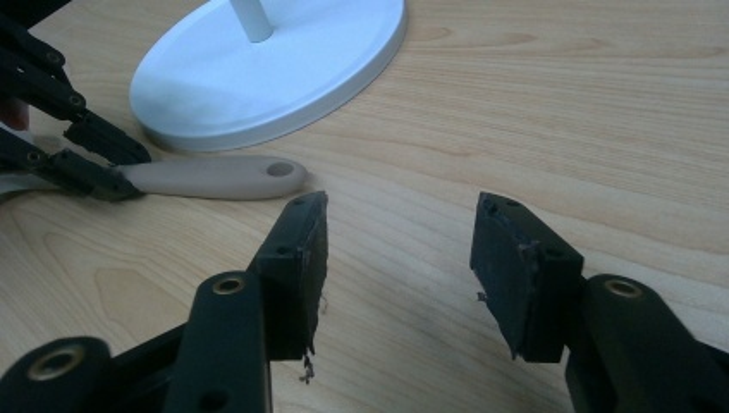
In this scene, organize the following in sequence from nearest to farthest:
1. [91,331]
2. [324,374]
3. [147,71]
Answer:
[324,374] < [91,331] < [147,71]

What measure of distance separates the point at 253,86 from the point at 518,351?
217 mm

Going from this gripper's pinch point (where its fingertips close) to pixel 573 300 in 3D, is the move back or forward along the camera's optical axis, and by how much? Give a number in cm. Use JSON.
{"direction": "back", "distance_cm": 4.0}

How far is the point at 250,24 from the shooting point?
26.0cm

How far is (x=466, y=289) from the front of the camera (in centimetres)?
14.0

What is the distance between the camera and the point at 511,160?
16.8 cm

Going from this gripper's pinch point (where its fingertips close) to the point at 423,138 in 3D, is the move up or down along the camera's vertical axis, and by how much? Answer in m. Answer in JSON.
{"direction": "up", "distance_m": 0.041}

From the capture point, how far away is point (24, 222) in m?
0.231

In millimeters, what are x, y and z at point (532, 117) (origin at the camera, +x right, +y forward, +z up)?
(81, 179, 42)

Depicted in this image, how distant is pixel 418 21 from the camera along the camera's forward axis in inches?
9.95

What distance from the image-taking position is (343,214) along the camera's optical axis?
0.174 metres

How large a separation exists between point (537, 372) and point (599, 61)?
161mm

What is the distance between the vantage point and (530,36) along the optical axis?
0.706 feet

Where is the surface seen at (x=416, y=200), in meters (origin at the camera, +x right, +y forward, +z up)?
(0.024, 0.168, 0.002)

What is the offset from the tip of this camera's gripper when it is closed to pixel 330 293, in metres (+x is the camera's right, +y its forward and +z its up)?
(-0.022, 0.040, -0.029)

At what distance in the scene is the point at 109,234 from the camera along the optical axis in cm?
20.5

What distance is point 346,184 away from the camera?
0.184 metres

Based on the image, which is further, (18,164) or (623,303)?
(18,164)

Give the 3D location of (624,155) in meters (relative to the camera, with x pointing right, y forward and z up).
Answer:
(0.109, 0.156, 0.021)

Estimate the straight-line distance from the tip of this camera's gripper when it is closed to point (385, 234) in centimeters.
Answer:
5.0

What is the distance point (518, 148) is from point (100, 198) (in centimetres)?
22.7

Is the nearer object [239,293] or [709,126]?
[239,293]

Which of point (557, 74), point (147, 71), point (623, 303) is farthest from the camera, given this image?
point (147, 71)

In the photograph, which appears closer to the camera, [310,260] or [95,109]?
[310,260]

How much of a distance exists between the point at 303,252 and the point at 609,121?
0.162 meters

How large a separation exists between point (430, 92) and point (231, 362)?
0.612 ft

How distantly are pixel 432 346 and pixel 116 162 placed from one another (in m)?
0.207
